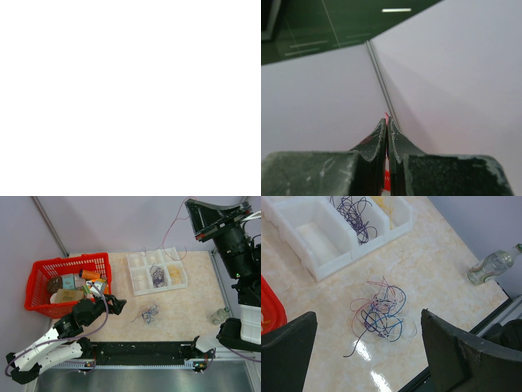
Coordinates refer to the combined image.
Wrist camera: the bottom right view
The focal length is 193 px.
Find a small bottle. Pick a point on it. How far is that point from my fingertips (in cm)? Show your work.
Where the fingertips would meet: pixel (367, 315), depth ≈ 14.9 cm
Small bottle: pixel (492, 265), depth ≈ 56.1 cm
Ahead = object depth - fingertip depth = 56.1 - 14.9 = 41.2 cm
Right of the fingertips ≈ 37.0 cm
Down from the fingertips ≈ -9.2 cm
Distance = √(ahead² + right² + down²) = √(41.2² + 37.0² + (-9.2)²) = 56.1 cm
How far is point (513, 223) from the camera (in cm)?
64.1
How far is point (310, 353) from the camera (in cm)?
13.4
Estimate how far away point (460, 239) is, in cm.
72.2
